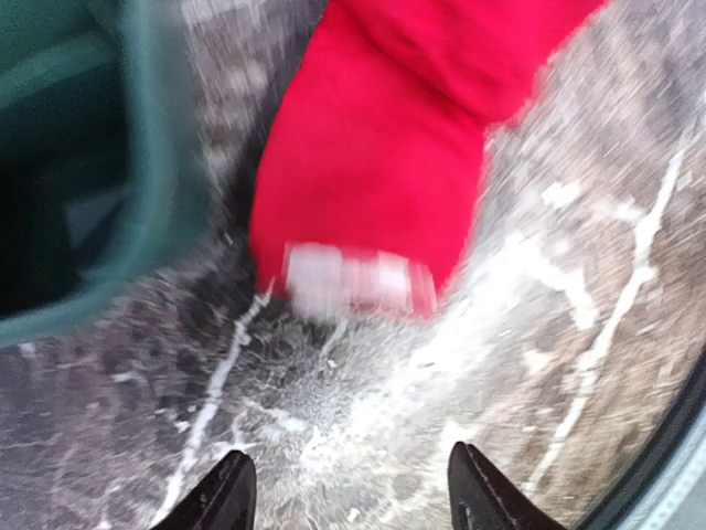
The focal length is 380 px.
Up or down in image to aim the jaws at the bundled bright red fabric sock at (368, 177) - Up
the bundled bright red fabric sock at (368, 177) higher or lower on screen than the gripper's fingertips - Higher
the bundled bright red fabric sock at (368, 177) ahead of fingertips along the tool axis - 6.3 centimetres
